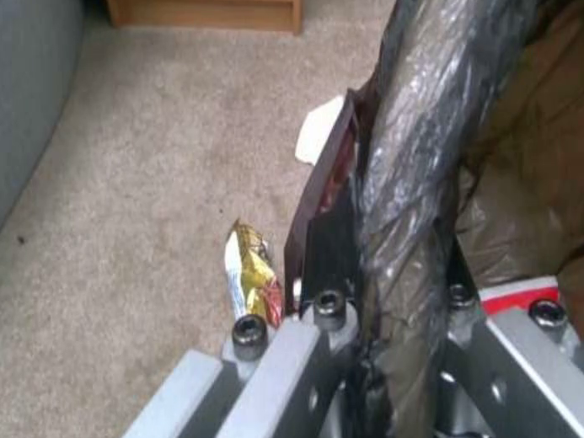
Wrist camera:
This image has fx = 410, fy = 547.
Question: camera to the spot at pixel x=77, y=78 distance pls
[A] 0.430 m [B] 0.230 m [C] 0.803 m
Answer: C

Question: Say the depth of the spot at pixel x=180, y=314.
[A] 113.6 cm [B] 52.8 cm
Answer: B

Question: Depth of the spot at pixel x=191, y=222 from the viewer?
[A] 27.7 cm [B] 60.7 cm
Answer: B

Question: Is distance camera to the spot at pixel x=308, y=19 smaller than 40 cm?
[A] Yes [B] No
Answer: B

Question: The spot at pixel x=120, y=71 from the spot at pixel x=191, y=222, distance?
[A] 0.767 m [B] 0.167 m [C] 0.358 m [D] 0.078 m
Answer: C

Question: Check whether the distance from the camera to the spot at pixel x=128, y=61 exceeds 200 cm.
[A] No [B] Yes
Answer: A

